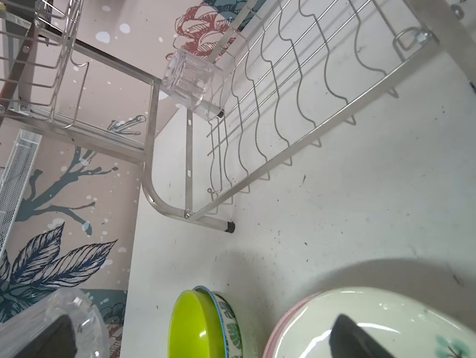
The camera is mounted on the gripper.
To be level with the lime bowl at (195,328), the gripper must still advance 146 mm.
The TCP must translate sideways to align with the lime bowl, by 7 mm left.
Measured in the wrist cam image, the lime bowl's vertical distance from the end effector's aim line is 209 mm down.
